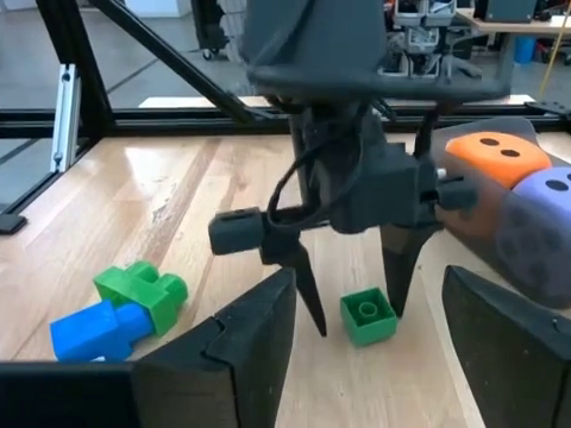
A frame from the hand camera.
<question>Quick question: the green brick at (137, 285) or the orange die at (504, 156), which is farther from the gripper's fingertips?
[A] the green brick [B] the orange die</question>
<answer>B</answer>
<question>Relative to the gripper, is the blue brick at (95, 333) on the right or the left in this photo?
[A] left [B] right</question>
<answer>A</answer>
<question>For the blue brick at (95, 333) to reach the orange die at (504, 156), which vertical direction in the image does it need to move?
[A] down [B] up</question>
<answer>B</answer>
